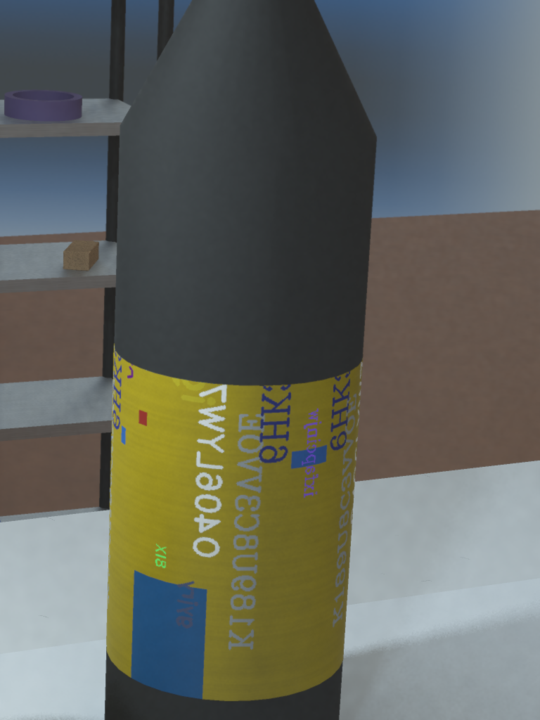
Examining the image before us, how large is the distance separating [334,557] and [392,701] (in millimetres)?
113

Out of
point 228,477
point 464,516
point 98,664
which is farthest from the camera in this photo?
point 464,516

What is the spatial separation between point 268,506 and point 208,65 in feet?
0.49

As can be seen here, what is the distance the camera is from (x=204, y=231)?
23.90 inches

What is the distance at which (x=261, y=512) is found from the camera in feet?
2.08

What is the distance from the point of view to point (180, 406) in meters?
0.63

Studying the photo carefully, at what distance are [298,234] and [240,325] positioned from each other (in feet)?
0.12

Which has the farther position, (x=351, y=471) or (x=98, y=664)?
(x=98, y=664)

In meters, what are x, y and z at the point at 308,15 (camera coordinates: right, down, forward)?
(0.013, -0.114, 0.617)

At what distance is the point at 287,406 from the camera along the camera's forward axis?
625 mm

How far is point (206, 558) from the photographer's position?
0.64m

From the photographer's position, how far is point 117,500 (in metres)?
0.66

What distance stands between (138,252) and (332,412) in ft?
0.28

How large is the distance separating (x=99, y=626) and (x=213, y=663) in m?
0.16

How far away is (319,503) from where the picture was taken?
0.64 m

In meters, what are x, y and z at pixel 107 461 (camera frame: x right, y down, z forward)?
(-0.227, 0.142, 2.612)

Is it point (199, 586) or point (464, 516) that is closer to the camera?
point (199, 586)

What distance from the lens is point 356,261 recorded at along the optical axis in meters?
0.63

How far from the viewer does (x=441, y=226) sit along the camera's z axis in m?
5.57

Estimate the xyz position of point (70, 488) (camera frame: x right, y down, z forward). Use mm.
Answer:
(-351, 226, 3295)

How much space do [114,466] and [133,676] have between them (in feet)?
0.25

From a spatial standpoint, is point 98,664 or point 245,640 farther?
point 98,664

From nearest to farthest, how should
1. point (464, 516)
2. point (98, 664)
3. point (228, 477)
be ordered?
point (228, 477), point (98, 664), point (464, 516)
